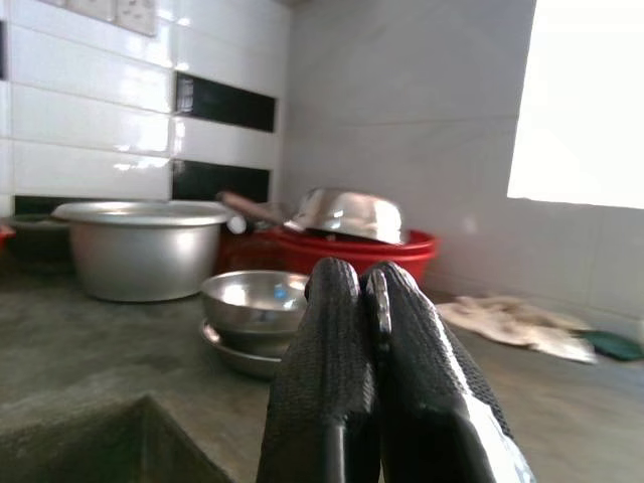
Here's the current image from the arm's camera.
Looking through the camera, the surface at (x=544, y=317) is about 0.62 meters away.
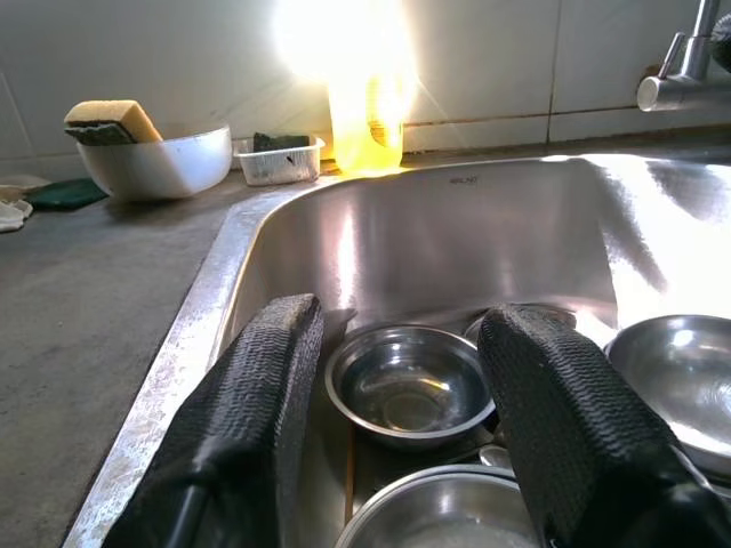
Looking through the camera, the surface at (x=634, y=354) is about 0.42 meters away.
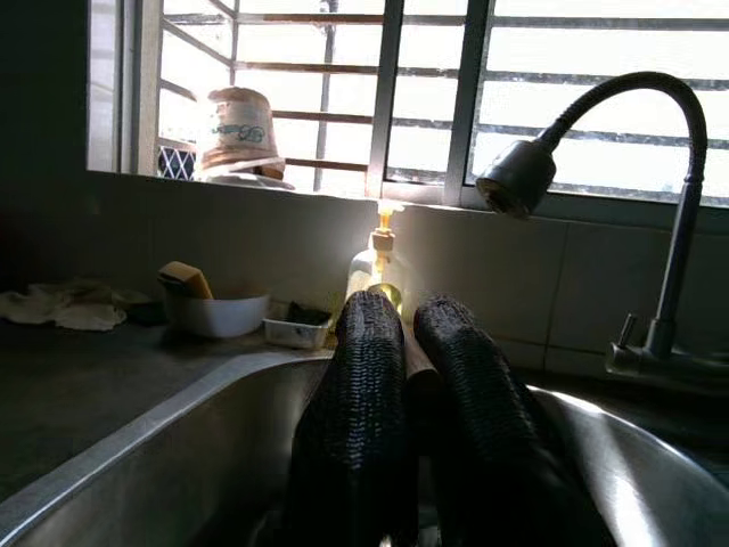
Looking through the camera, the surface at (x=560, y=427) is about 0.51 meters away.
